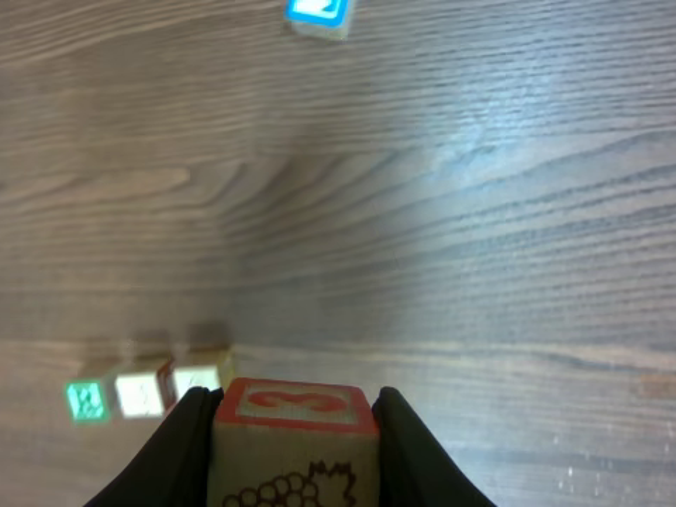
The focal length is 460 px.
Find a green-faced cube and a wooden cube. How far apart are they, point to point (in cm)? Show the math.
Green-faced cube: at (86, 402), depth ≈ 31.6 cm
Wooden cube: at (295, 421), depth ≈ 8.1 cm
Difference in the image plane ≈ 15.6 cm
Depth difference = 31.6 - 8.1 = 23.5 cm
Total distance = √(difference in the image plane² + depth difference²) = √(15.6² + 23.5²) = 28.2 cm
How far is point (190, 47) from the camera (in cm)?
28.4
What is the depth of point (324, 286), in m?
0.29
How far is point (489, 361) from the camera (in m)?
0.28
